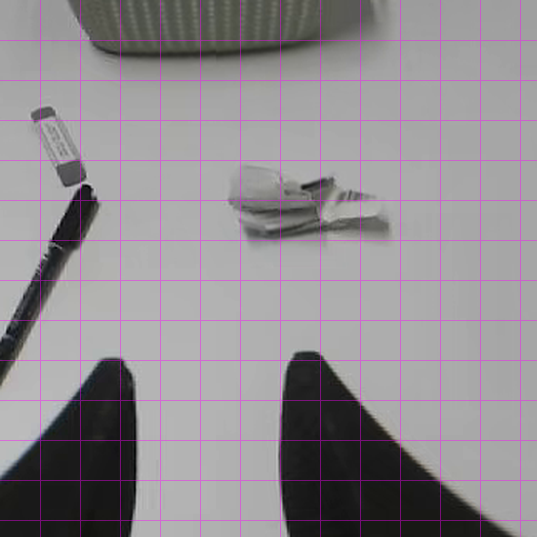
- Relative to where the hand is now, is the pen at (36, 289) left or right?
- The pen at (36, 289)? left.
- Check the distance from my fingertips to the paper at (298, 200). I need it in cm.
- Roughly 29.5 cm.
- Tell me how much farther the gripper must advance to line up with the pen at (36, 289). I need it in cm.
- About 25.8 cm along the axis.
